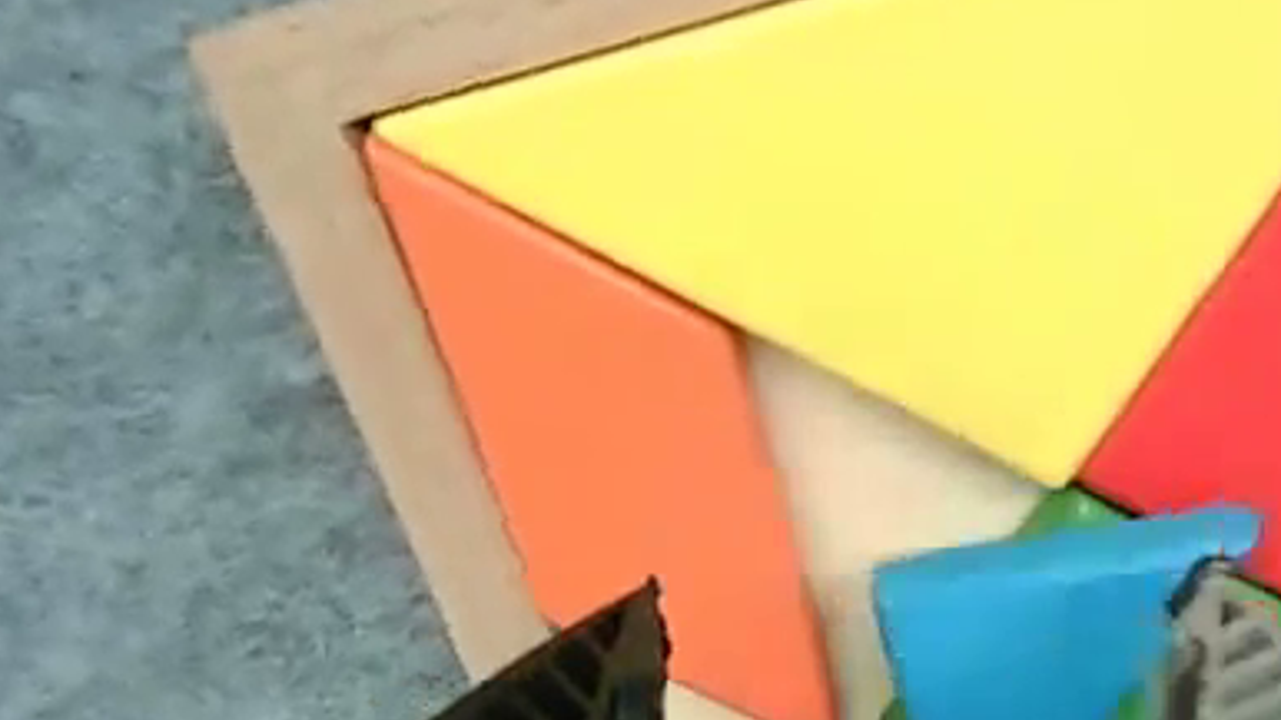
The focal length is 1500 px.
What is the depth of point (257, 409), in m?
0.146
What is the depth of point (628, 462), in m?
0.137
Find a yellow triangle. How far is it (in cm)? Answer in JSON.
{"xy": [964, 174], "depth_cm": 12.4}
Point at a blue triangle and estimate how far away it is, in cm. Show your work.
Position in the image: (1023, 638)
Endpoints: (934, 555), (1116, 705)
Span in the image = sqrt((1116 - 934)^2 + (705 - 555)^2) = 236 px
True span ≈ 2.1 cm
Distance from the camera = focal length * true span / span in the image = 1500 * 2.1 / 236 = 13.3 cm
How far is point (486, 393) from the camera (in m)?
0.135
